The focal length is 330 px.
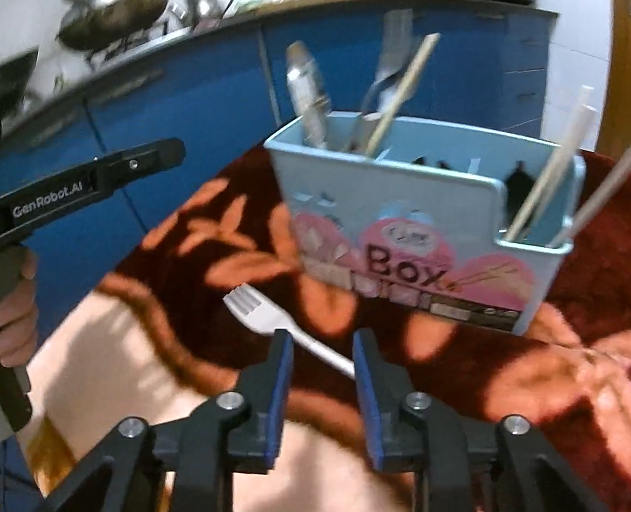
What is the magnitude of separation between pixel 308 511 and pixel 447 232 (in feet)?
0.548

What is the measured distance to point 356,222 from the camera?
0.196 meters

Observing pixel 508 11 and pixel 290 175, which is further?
pixel 508 11

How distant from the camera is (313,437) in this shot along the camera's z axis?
168mm

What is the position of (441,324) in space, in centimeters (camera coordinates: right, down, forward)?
(8.4, 4.6, 20.8)

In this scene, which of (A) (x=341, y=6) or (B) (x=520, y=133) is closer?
(A) (x=341, y=6)

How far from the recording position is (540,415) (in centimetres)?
14.4

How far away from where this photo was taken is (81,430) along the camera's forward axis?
0.181 metres

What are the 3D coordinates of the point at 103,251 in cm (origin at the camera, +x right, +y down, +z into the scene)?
(-49.8, -1.1, 66.4)

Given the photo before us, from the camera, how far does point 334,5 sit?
0.579 m

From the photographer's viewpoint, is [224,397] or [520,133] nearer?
[224,397]

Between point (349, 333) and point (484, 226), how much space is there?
11.1 cm

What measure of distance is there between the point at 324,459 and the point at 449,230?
5.58 inches

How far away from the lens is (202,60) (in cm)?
54.7

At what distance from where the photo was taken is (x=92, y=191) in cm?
11.5

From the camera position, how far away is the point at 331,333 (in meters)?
0.218

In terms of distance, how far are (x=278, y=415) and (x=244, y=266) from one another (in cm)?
20.9
